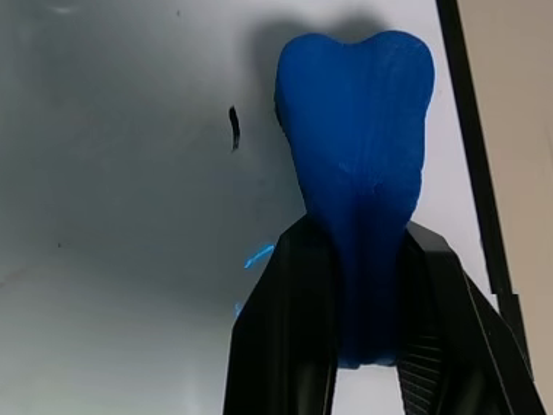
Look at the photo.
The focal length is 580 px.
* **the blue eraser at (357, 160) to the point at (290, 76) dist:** 26 millimetres
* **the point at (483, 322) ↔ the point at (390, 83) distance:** 55 millimetres
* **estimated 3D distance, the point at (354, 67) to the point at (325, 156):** 21 millimetres
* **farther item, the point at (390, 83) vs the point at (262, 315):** The point at (390, 83)
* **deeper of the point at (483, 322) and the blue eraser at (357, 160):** The blue eraser at (357, 160)
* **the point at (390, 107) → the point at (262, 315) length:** 54 millimetres
